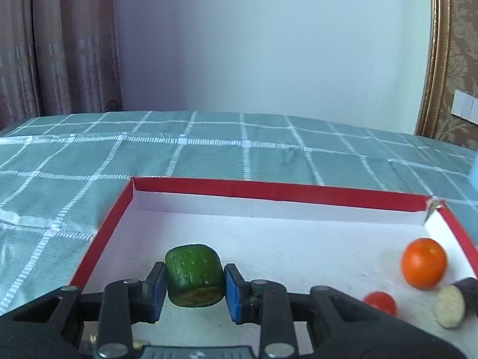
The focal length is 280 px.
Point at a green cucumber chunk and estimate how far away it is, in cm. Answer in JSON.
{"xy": [193, 277], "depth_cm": 13.0}
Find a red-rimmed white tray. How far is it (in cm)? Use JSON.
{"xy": [265, 189], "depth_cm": 24.4}
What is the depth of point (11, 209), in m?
0.261
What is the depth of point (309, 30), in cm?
80.5
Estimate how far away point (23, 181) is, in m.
0.311
